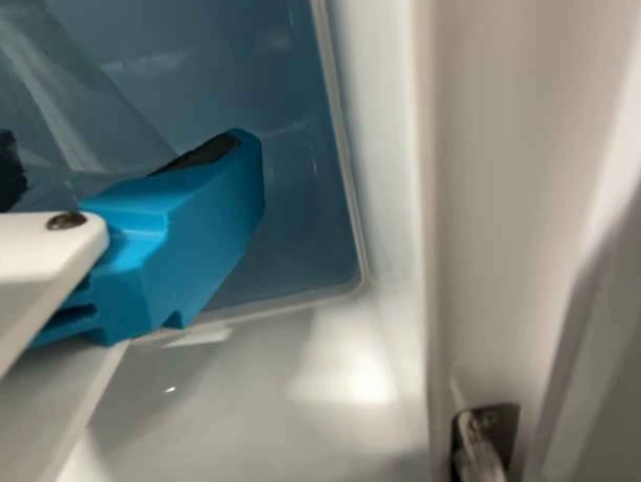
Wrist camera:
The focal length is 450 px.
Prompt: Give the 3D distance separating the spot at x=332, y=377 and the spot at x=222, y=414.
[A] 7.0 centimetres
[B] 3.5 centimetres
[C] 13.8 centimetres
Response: B

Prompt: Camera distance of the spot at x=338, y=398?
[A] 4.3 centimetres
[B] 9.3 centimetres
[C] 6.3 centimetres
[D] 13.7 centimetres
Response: D

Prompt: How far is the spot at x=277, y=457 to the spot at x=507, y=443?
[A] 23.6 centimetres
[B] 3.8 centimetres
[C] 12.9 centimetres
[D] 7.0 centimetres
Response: D

